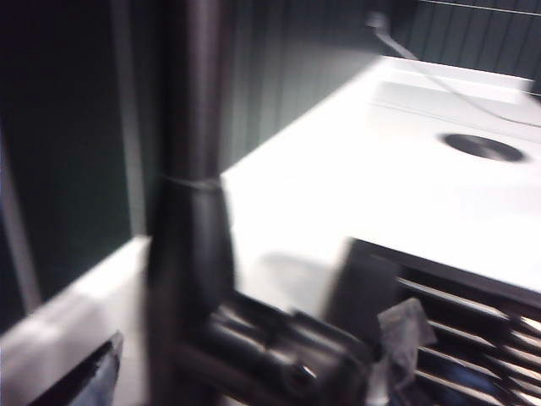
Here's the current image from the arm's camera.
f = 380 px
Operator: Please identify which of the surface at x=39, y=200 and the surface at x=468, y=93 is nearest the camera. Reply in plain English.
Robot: The surface at x=39, y=200 is the nearer one.
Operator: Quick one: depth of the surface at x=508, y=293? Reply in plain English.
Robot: About 0.34 m.
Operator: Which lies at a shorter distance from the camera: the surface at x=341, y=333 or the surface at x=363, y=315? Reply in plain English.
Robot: I'd say the surface at x=341, y=333.
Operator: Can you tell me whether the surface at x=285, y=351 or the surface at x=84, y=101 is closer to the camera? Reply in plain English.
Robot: The surface at x=285, y=351, it seems.
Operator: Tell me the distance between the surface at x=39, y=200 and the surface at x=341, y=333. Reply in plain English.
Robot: Estimated: 0.14 m.
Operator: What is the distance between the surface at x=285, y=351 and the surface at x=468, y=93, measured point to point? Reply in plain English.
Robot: roughly 1.46 m
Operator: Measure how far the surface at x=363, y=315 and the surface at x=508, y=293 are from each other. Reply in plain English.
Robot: Roughly 0.15 m in a straight line.
